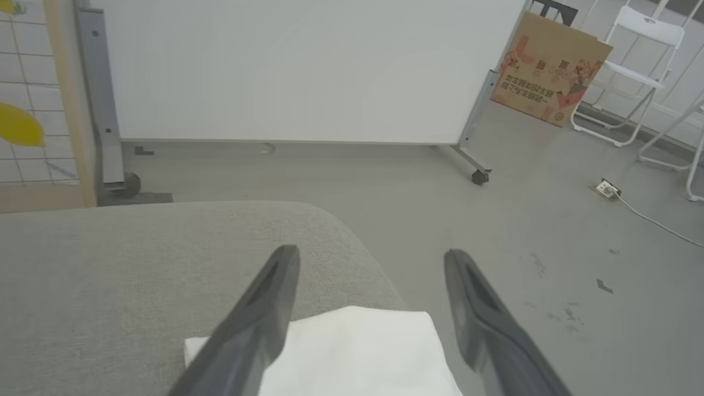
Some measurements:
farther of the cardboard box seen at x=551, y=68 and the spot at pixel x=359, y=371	the cardboard box seen at x=551, y=68
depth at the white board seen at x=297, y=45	0.96 m
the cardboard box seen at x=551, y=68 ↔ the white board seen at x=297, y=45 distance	1.72 m
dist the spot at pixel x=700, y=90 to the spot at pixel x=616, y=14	0.73 m
